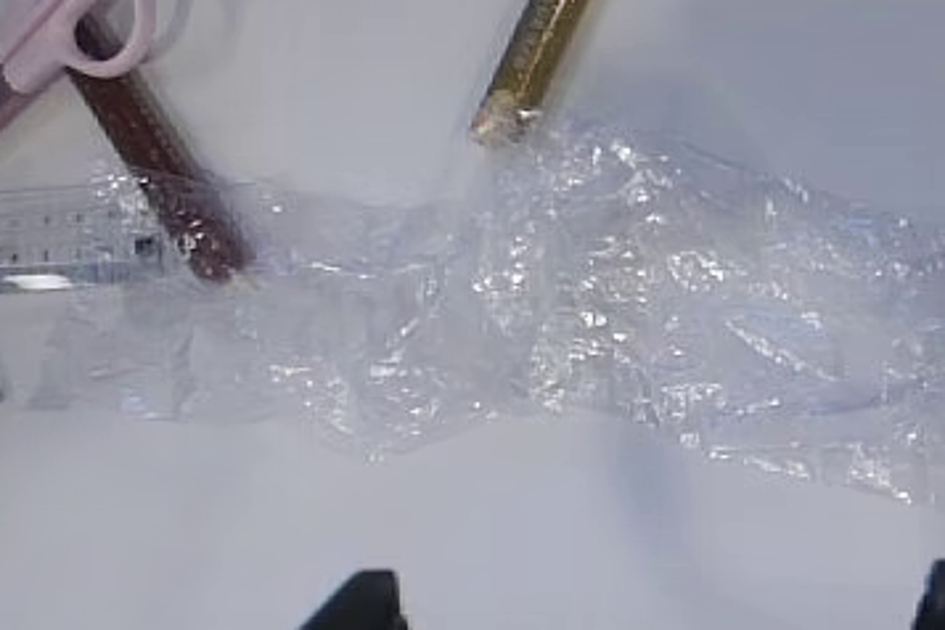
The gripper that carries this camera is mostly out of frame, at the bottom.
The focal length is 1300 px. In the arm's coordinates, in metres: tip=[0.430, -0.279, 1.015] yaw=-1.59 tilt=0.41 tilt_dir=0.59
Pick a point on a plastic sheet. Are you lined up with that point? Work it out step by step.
Plastic sheet: pixel (610, 313)
Going straight down, the gripper lands at: (843, 346)
Gap right in the picture ≈ -0.064 m
Gap up in the picture ≈ 0.008 m
Picture right, in the arm's axes = (cos(yaw), sin(yaw)) = (cos(-1.59), sin(-1.59)) = (-0.019, -1.000)
Picture up, in the arm's axes = (-sin(yaw), cos(yaw)) = (1.000, -0.019)
Move = gap right × picture right + gap up × picture up = -0.064 × (-0.019, -1.000) + 0.008 × (1.000, -0.019) = (0.009, 0.064) m
Target = tip + move = (0.430, -0.279) + (0.009, 0.064) = (0.439, -0.215) m
Length of the move = √(0.009² + 0.064²) = 0.065 m
Lined up (within 0.02 m)? 0.065 ≥ 0.02, so no
